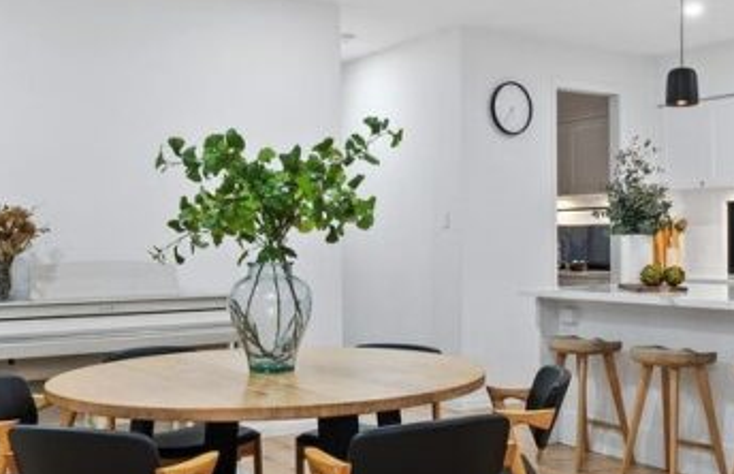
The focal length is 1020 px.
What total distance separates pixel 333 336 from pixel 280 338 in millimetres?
2940

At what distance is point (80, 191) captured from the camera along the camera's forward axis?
5.46m

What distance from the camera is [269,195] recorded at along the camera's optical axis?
316 cm

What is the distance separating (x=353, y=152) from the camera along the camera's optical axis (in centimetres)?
331

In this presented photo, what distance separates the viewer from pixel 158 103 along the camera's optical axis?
5702 mm

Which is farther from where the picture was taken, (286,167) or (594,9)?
(594,9)

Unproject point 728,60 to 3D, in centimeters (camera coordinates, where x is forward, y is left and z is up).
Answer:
(730, -267, 130)

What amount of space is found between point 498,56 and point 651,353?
121 inches

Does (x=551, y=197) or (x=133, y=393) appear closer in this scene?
(x=133, y=393)

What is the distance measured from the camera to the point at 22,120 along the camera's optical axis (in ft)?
17.5

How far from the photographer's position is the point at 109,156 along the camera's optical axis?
5.55 meters

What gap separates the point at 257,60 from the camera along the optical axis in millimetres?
6028

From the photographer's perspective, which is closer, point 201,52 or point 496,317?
point 201,52

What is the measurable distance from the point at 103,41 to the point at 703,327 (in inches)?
136

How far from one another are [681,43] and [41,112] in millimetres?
4208

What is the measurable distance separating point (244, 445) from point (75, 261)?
2191mm

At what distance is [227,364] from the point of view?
3500 mm

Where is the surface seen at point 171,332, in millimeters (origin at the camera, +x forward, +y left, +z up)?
(5094, 953, -464)

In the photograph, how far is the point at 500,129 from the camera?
279 inches

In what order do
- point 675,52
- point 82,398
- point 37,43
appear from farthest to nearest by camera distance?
point 675,52 > point 37,43 > point 82,398

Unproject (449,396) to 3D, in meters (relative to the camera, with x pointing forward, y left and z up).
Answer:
(2.83, -0.23, -0.44)

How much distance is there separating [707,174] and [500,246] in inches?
68.6

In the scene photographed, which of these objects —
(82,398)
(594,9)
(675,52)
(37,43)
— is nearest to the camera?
(82,398)
